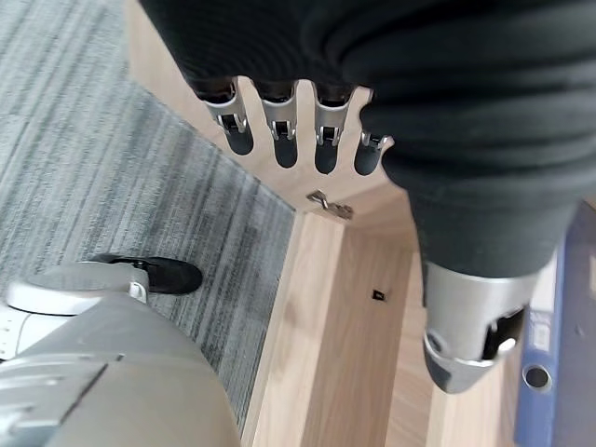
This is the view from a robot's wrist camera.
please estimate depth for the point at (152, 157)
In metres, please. It's about 0.568 m away.
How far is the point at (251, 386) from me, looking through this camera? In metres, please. Approximately 0.621 m.
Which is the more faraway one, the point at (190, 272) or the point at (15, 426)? The point at (190, 272) is further away.
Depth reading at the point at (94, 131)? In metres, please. Roughly 0.528 m from the viewpoint.
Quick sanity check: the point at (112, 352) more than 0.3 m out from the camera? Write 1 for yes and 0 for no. 0
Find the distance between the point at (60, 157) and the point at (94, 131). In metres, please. About 0.072 m.
